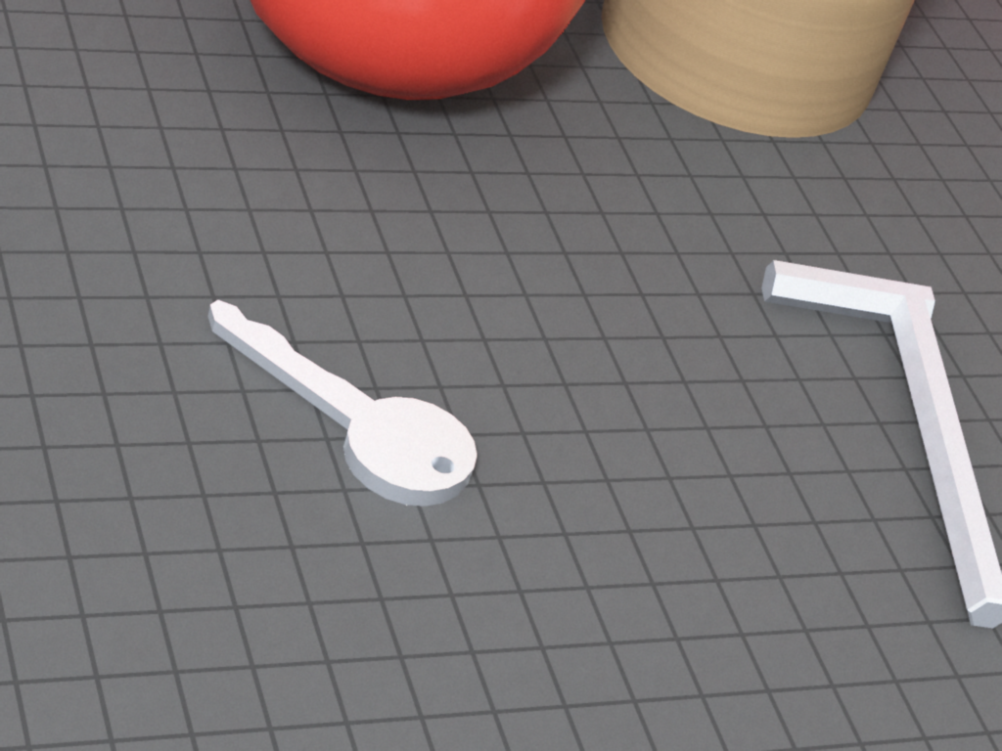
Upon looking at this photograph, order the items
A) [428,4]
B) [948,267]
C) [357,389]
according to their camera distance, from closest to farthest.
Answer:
[357,389]
[428,4]
[948,267]

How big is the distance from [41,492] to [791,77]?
0.615 feet

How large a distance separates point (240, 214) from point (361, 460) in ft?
0.21

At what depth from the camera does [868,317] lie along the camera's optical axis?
456mm

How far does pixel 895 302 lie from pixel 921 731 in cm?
10.1

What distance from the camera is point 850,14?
47.7 cm

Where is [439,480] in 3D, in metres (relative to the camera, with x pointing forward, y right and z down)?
(0.390, -0.010, 0.017)

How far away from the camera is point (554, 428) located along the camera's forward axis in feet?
1.35

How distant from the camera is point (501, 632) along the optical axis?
374 millimetres

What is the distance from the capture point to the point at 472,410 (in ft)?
1.34

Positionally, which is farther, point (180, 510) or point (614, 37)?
point (614, 37)

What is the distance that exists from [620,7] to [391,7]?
3.19 inches

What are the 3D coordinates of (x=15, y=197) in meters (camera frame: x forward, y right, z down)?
(0.420, -0.084, -0.031)

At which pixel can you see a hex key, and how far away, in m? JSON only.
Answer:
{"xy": [928, 406], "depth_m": 0.433}

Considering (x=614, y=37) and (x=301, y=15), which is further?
(x=614, y=37)

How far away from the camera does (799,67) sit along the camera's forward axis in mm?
483

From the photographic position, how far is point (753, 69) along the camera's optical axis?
48.3 cm

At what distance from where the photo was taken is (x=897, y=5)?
484 mm
